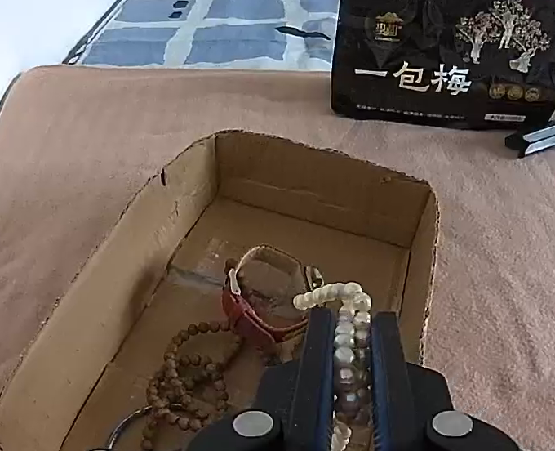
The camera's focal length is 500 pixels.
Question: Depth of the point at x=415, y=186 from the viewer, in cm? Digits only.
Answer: 32.3

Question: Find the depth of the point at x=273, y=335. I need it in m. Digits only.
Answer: 0.271

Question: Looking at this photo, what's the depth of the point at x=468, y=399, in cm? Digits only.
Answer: 27.3

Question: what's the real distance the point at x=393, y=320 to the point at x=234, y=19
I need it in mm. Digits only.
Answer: 670

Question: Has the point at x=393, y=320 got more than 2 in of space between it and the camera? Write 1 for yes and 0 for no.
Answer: 1

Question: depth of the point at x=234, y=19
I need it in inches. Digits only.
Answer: 27.3

